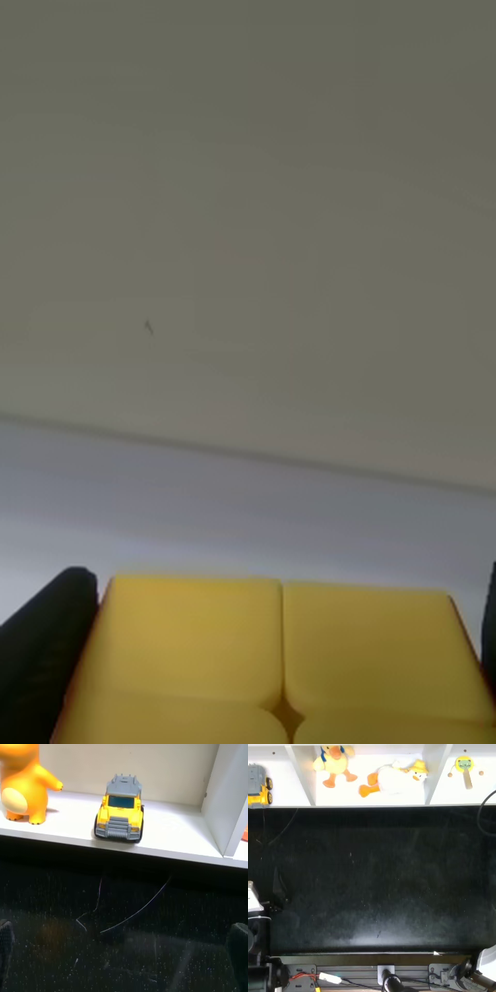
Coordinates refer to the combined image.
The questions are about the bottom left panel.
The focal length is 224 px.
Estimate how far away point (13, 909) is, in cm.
31.6
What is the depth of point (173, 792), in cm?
43.3
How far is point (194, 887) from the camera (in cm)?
38.0
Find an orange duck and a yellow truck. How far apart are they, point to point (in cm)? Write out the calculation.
Orange duck: pixel (22, 778), depth ≈ 29.7 cm
Yellow truck: pixel (122, 809), depth ≈ 27.5 cm
Gap in the image plane ≈ 14.0 cm
Depth gap = 29.7 − 27.5 = 2.2 cm
Distance = √(gap in the image plane² + depth gap²) = √(14.0² + 2.2²) = 14.2 cm
